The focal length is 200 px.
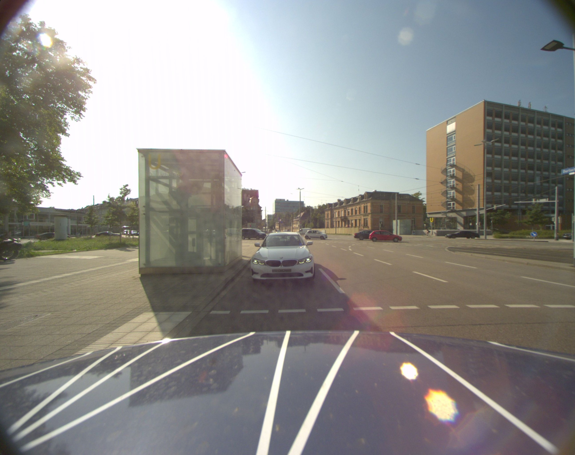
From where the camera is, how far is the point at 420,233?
53177 millimetres

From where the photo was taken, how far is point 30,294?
17.9ft

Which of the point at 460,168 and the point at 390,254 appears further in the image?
the point at 460,168

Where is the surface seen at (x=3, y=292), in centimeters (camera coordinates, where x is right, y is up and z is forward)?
(-786, -172, 556)

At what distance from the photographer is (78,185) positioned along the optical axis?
2194 centimetres

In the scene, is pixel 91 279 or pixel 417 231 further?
pixel 417 231

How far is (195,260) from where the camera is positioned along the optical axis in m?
6.68

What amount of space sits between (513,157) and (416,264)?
8443 centimetres

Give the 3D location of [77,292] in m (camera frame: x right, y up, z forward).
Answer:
(-5.92, -1.74, 5.67)

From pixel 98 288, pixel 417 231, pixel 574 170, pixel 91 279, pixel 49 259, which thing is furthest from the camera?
pixel 417 231

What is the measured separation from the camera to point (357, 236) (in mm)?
29544

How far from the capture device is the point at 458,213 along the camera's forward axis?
6464cm

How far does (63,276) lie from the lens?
7.32 metres

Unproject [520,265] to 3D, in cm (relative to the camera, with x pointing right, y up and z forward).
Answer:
(1025, -158, 891)

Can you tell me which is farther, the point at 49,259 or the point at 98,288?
the point at 49,259

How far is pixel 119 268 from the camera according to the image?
8860 mm

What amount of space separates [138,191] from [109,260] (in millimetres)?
7003

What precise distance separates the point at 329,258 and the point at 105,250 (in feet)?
52.4

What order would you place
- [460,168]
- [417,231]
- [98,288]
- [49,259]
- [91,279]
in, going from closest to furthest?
[98,288], [91,279], [49,259], [417,231], [460,168]

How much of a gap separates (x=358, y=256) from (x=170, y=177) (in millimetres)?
10065

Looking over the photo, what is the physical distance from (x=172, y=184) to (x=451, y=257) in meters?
14.7

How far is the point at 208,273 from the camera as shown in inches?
266

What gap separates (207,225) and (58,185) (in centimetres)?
2919
